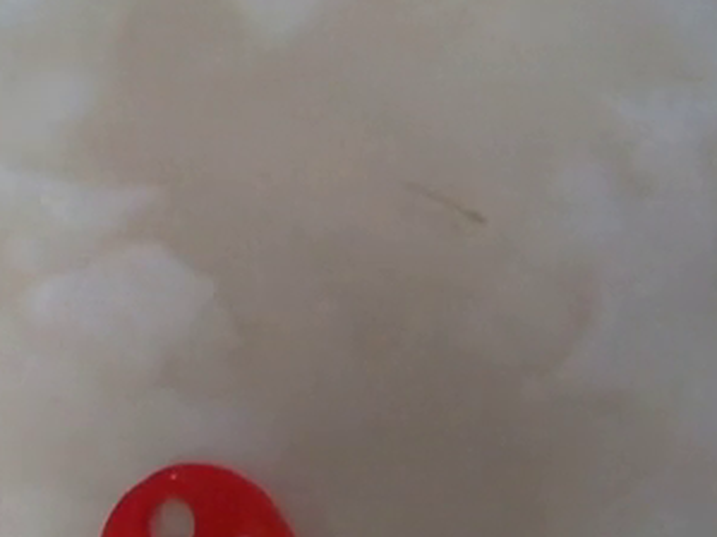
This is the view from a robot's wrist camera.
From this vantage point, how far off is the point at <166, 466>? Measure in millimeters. 102 mm.
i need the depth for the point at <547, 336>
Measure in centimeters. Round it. 10 cm.
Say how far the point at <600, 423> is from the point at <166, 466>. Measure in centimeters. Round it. 5 cm.
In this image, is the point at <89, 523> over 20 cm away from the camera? No.
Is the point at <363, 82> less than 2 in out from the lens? No.
